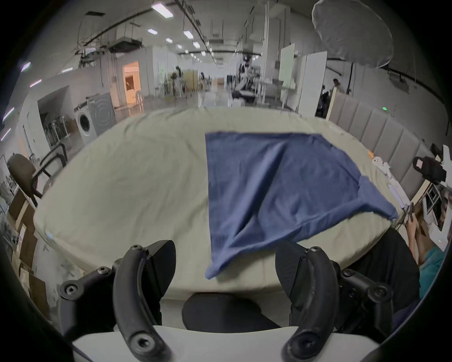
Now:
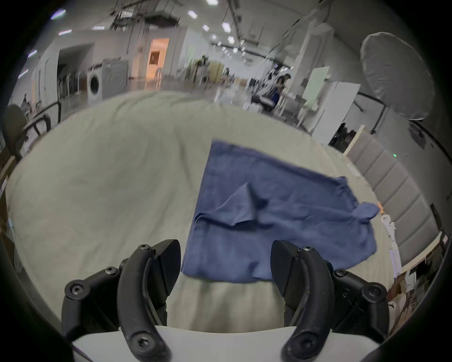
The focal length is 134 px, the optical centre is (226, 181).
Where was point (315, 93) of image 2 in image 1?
[289, 72]
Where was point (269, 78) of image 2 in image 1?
[243, 71]
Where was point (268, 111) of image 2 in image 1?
[250, 102]
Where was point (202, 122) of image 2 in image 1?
[195, 125]
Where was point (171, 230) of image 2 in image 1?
[196, 182]
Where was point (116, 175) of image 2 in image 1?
[150, 168]
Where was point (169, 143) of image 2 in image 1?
[179, 143]
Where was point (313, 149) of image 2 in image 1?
[292, 121]
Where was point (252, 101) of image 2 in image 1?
[233, 97]
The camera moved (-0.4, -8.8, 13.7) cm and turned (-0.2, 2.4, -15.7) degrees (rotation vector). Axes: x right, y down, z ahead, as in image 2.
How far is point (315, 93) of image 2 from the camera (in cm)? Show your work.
Same point in image 1: (289, 72)
Lens distortion: too large to triangulate
Depth ≈ 270.4 cm
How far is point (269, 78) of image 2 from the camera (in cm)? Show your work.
Same point in image 1: (243, 71)
Lens distortion: too large to triangulate
Depth ≈ 294.8 cm
